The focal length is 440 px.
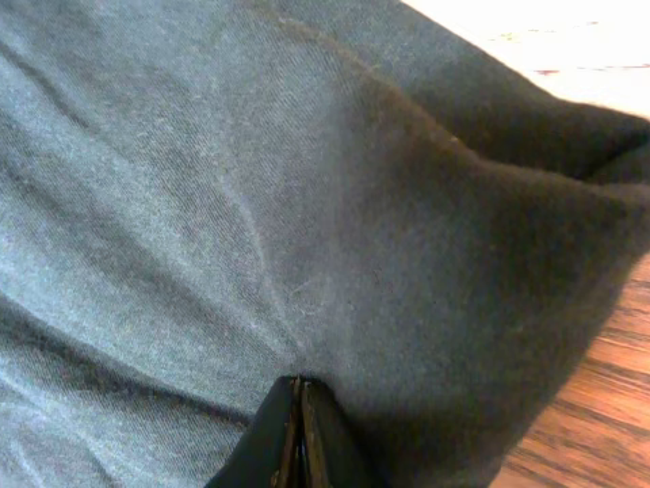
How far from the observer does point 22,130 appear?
0.350ft

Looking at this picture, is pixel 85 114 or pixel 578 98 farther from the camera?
pixel 85 114

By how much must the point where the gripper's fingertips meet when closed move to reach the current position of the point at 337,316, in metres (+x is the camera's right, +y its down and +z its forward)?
(0.008, -0.021, -0.012)

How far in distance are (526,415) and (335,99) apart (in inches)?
2.56

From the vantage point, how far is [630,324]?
0.240 ft

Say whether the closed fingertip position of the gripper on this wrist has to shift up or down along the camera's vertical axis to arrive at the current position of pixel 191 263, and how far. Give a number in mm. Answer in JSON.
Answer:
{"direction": "up", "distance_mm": 30}

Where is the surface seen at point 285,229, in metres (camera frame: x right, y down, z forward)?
(-0.008, -0.003, 0.087)

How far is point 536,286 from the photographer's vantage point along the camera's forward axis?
0.071 metres

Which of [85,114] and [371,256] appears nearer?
[371,256]

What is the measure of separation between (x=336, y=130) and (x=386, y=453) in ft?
0.194

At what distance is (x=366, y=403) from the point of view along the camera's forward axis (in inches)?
3.18

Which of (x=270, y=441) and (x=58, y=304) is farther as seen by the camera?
(x=58, y=304)

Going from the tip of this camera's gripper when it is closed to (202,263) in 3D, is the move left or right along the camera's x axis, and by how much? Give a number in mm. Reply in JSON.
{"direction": "left", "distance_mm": 21}

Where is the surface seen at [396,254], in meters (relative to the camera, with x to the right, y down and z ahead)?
(0.012, 0.002, 0.078)

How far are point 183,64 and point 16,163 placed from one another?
0.175ft

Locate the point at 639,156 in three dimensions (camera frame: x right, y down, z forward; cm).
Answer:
(4.8, -1.3, 6.8)

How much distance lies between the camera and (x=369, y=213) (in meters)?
0.080

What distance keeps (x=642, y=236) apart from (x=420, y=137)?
0.036m

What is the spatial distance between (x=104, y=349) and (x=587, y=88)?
0.114 meters

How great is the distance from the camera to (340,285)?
3.25 inches

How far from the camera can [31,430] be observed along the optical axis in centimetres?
12.0

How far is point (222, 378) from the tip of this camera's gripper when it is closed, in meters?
0.018

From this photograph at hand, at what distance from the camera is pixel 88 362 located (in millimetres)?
108

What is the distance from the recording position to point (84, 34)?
0.100 m

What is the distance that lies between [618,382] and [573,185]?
0.034m
